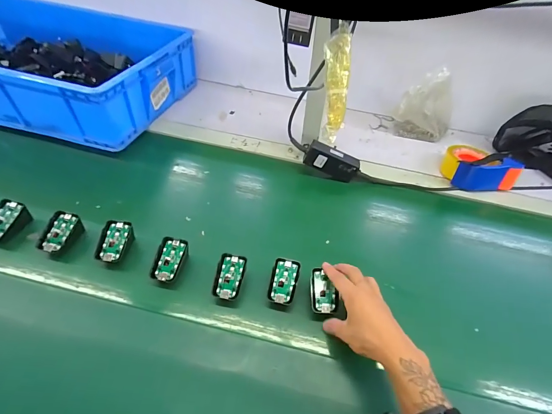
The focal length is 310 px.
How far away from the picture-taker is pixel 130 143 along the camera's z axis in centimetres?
72.5

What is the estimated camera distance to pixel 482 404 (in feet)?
1.31

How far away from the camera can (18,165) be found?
0.68 meters

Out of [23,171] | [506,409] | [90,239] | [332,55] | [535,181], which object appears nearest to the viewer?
[332,55]

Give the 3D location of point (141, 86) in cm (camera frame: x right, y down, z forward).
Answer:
(-29.4, -26.6, 70.8)

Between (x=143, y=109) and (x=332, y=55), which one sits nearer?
(x=332, y=55)

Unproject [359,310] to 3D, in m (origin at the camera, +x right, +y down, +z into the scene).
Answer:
(0.110, 0.134, 0.398)

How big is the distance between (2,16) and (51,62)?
1.150 ft

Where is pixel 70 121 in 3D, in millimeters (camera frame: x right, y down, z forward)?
(-420, -175, 671)

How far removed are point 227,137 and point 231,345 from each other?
0.49 m

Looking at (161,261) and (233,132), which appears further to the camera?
(233,132)

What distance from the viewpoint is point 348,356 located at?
0.43 metres

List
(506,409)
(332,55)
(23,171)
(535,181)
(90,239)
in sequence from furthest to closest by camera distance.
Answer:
(535,181)
(23,171)
(90,239)
(506,409)
(332,55)

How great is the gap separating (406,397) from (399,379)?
1.8cm

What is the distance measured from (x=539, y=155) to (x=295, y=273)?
2.497 feet

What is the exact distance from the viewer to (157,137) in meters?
0.75

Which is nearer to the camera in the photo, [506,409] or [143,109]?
[506,409]

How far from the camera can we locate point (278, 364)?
0.42 meters

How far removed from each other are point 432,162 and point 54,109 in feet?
2.75

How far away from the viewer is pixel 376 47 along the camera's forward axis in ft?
3.09

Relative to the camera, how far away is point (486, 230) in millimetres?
608

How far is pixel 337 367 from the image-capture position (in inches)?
16.74

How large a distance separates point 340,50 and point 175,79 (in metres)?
0.73
